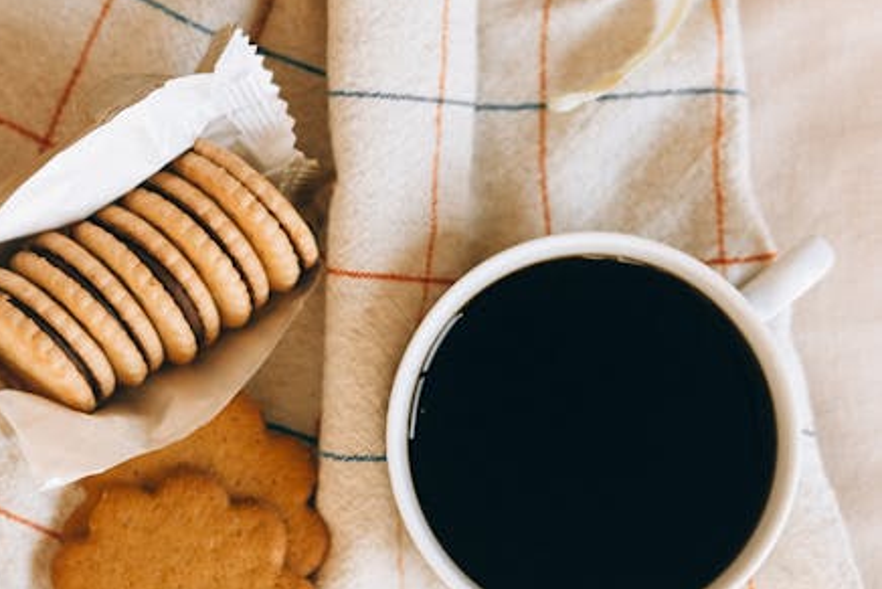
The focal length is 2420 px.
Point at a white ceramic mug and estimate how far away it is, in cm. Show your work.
Pixel: (743, 322)
Opposite edges: (419, 549), (832, 262)
Apparent size = √((832 - 419)² + (549 - 262)²) = 503 px
Physical size ≈ 11.8 cm
Depth = focal length · physical size / apparent size = 2420 · 11.8 / 503 = 56.8 cm
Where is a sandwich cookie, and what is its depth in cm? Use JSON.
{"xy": [39, 341], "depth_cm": 54.6}
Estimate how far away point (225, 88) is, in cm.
58.1
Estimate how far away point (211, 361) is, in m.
0.577
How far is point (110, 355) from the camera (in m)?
0.557
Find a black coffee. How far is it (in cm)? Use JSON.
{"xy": [591, 440], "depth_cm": 57.6}
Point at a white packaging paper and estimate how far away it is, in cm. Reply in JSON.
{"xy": [71, 197], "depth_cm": 56.8}
